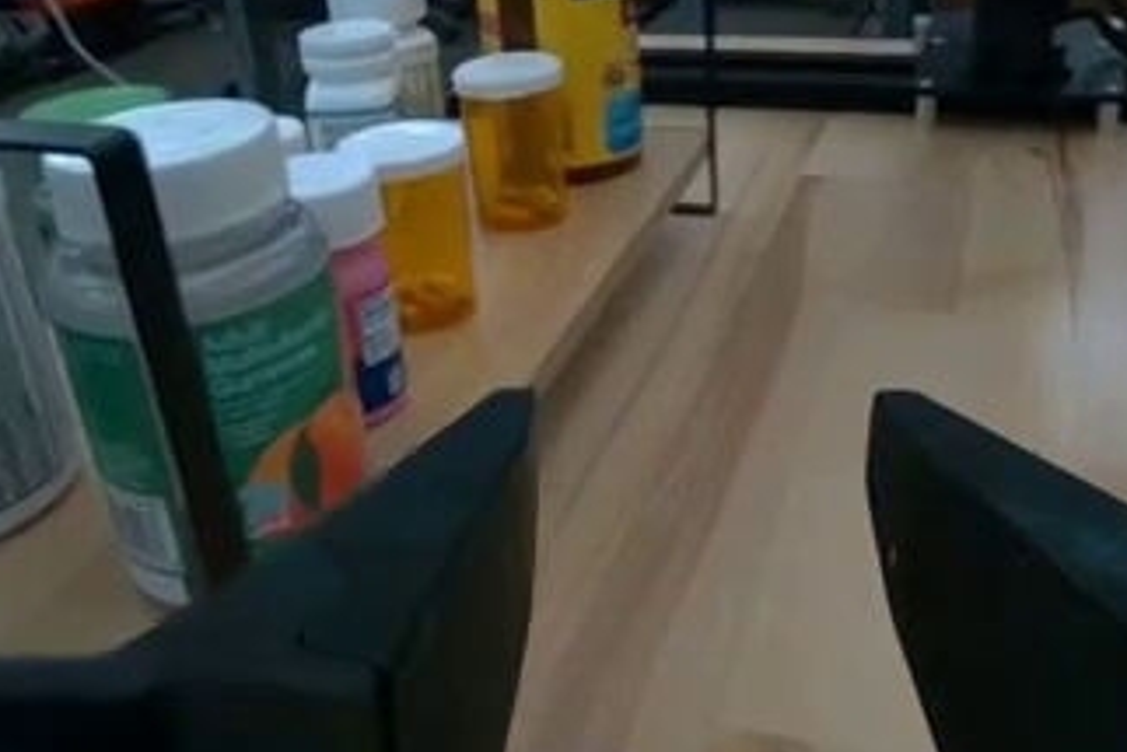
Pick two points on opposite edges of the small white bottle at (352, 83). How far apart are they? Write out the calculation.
Real span ~ 3.7 cm
Edge pixels: (309, 87), (396, 80)
Apparent span = sqrt((396 - 309)**2 + (87 - 80)**2) = 87 px
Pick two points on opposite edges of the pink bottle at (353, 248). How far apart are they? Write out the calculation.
Real span ~ 8.1 cm
Edge pixels: (322, 154), (402, 396)
Apparent span = sqrt((402 - 322)**2 + (396 - 154)**2) = 255 px
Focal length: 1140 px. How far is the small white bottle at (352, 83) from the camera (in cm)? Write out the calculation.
Depth = focal length * real span / apparent span = 1140 * 3.7 / 87 = 48.5 cm
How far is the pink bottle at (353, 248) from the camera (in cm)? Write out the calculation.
Depth = focal length * real span / apparent span = 1140 * 8.1 / 255 = 36.2 cm
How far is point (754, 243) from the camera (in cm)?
56.9
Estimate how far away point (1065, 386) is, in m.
0.431
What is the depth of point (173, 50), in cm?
426.3
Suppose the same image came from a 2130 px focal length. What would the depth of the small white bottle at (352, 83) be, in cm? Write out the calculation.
Depth = focal length * real span / apparent span = 2130 * 3.7 / 87 = 90.6 cm
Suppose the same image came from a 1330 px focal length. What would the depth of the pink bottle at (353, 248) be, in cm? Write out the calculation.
Depth = focal length * real span / apparent span = 1330 * 8.1 / 255 = 42.2 cm
